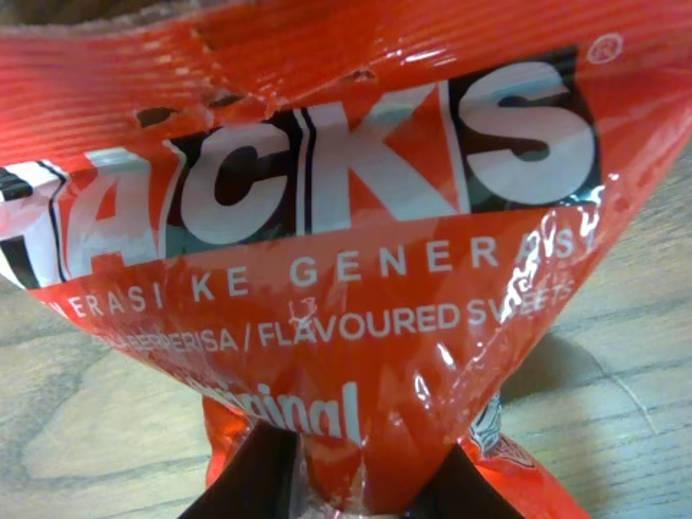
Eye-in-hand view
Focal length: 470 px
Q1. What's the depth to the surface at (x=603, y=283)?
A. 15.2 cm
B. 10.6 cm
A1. B

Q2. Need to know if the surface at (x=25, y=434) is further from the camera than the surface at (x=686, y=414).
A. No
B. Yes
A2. B

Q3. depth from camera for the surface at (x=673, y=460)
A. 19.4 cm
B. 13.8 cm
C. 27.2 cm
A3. B

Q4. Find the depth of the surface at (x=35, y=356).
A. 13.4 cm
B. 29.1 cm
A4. A

